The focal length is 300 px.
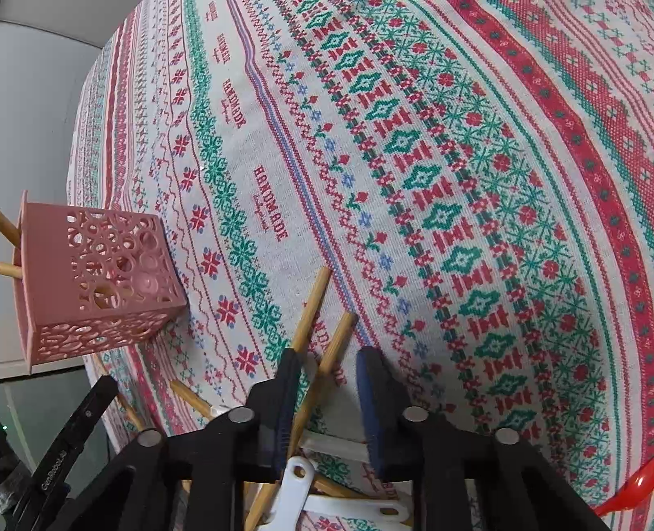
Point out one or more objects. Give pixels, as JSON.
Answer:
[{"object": "red spoon", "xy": [630, 490]}]

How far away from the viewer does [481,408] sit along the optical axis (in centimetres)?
10.2

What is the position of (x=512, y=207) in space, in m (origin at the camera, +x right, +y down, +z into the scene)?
(0.068, -0.025, 0.095)

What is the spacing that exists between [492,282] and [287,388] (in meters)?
0.080

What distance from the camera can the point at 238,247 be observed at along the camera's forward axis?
0.150 metres

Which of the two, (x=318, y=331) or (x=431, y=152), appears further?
(x=318, y=331)

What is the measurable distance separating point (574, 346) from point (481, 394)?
0.139 ft

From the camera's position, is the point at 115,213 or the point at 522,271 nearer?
the point at 522,271

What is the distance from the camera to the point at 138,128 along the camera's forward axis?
8.25 inches

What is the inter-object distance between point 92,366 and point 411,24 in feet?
1.316

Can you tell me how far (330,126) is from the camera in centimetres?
12.6

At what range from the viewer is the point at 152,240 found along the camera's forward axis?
0.548 ft

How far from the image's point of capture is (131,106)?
22.1 centimetres

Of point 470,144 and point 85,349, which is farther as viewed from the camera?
point 85,349

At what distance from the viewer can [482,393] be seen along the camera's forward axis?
0.102 metres

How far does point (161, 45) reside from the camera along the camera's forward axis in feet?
0.676

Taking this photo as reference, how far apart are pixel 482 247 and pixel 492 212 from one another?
1.4 cm

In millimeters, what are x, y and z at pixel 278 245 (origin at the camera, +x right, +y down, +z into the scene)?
(-22, -14, 140)
